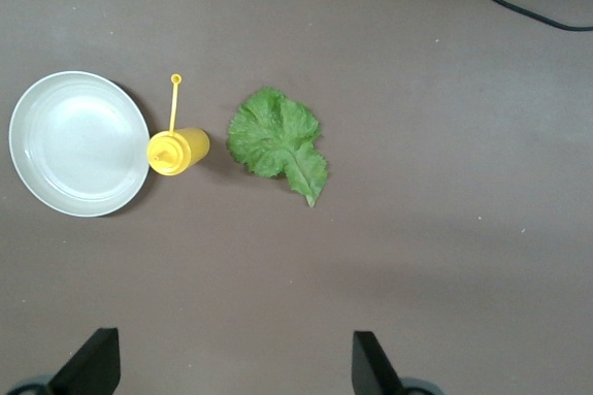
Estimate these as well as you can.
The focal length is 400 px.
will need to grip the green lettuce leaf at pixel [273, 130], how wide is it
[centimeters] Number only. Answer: 14.2
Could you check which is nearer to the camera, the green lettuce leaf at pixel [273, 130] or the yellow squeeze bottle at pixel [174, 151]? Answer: yellow squeeze bottle
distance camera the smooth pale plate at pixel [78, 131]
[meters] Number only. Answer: 0.557
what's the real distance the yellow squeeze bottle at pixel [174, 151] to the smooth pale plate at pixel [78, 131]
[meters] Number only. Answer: 0.229
